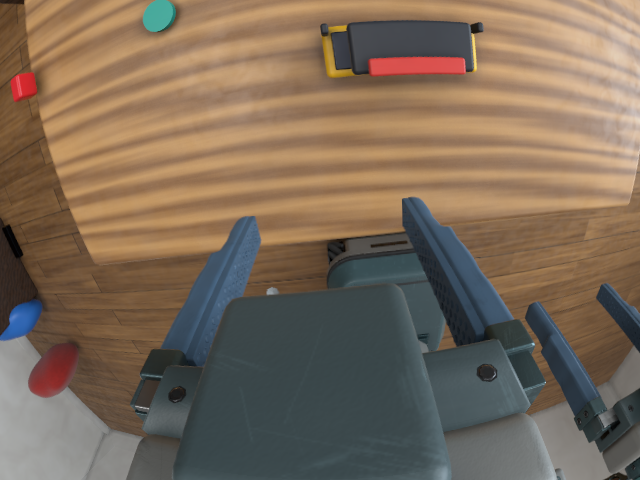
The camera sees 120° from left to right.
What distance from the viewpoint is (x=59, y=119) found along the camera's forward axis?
1.071 ft

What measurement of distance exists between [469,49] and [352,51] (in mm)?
122

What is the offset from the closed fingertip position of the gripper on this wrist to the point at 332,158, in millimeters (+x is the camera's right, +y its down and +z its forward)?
(10, -90, 201)

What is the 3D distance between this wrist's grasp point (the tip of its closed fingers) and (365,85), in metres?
0.23

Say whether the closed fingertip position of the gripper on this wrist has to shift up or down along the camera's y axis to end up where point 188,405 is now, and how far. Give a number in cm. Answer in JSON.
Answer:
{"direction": "down", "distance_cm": 4.7}

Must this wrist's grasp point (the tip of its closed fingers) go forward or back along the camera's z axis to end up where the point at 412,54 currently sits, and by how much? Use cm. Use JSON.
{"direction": "forward", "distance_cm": 8.2}

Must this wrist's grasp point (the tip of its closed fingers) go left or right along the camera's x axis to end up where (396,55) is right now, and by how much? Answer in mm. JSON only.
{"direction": "right", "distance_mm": 69}

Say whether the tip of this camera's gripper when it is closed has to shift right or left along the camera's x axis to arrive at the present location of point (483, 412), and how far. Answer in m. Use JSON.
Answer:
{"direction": "right", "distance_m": 0.025}

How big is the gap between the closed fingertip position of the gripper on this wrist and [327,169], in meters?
0.22

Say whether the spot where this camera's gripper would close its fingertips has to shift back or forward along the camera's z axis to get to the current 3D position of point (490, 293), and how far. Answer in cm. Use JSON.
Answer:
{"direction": "back", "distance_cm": 8.3}

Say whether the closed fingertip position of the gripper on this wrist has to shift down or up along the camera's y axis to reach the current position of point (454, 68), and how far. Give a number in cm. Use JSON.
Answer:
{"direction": "up", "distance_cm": 15.8}

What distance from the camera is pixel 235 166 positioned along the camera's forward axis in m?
0.38

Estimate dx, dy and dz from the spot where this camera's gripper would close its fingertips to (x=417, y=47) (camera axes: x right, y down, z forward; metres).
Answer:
(0.090, -0.177, 0.078)

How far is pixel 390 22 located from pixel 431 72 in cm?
6.4

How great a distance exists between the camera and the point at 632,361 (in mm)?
1780

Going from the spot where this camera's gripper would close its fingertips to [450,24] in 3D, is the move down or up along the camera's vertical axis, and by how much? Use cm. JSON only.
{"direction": "up", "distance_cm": 20.3}

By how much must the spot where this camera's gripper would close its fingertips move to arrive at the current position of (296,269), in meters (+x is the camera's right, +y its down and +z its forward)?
(-0.106, 0.138, 1.138)

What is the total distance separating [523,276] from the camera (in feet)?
4.34

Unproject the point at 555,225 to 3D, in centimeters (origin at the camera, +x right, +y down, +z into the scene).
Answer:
(114.5, -7.1, 117.5)

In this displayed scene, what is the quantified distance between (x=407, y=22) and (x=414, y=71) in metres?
0.05
